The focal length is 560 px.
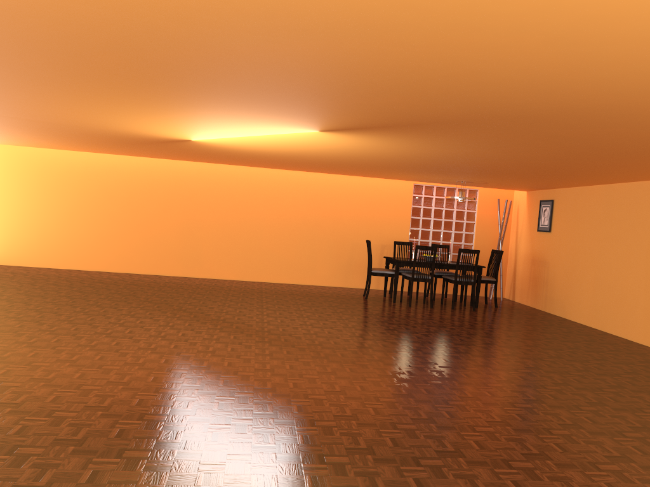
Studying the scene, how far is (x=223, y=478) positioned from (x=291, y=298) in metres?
5.00

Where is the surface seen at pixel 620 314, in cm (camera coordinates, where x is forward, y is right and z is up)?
(624, 327, -79)

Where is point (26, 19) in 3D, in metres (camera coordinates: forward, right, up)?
(2.20, -1.17, 0.87)

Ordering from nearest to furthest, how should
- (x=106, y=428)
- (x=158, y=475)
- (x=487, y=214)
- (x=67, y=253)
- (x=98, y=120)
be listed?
(x=158, y=475) < (x=106, y=428) < (x=98, y=120) < (x=67, y=253) < (x=487, y=214)

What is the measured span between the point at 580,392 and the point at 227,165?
6105 mm

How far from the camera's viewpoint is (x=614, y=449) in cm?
281

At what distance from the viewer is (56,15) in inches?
83.3

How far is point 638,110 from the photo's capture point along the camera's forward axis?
2887mm

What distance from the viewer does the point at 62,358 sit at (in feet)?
11.9

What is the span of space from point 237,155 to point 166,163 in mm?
2150

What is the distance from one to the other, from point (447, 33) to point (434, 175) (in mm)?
5351

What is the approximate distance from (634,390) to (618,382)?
0.60 ft

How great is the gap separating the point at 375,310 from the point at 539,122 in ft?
12.3

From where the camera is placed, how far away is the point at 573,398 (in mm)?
3655

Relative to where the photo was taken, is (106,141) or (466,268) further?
(466,268)

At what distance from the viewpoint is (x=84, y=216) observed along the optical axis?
27.3 feet

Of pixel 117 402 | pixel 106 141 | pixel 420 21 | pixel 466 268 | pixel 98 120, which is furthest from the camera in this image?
pixel 466 268

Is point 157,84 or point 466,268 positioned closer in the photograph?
point 157,84

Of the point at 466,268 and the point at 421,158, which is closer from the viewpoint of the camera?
the point at 421,158

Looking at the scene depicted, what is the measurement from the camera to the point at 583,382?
4103 millimetres

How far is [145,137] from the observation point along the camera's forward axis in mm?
5650

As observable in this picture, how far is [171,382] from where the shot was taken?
10.9 ft

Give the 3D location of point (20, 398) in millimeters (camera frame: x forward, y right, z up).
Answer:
(2862, -1548, -789)
